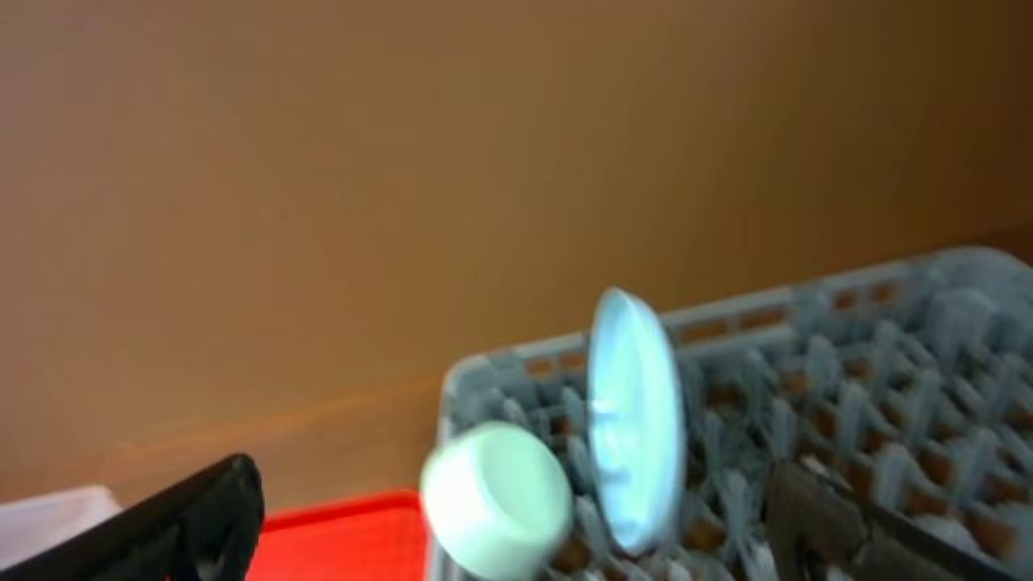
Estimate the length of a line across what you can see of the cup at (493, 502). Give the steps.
Actual span ~ 11.0 cm
Edge pixels: (446, 550), (547, 448)
Apparent span = sqrt((547 - 446)**2 + (550 - 448)**2) = 144 px
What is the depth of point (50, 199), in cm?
49.7
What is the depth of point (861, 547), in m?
0.069
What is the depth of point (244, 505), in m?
0.089
